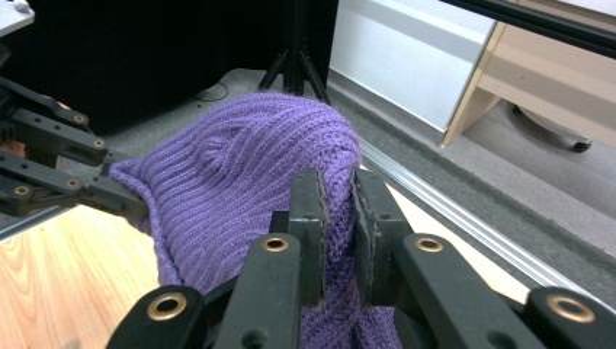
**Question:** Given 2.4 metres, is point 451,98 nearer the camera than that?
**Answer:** Yes.

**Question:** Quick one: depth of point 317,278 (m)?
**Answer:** I'd estimate 0.078 metres.

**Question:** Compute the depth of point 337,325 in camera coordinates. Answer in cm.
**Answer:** 9.3 centimetres, roughly.

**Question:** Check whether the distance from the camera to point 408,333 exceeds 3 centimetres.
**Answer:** Yes.

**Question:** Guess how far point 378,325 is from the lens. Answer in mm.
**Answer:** I'd say 94 millimetres.

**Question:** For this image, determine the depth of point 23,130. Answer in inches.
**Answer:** Maybe 7.3 inches.

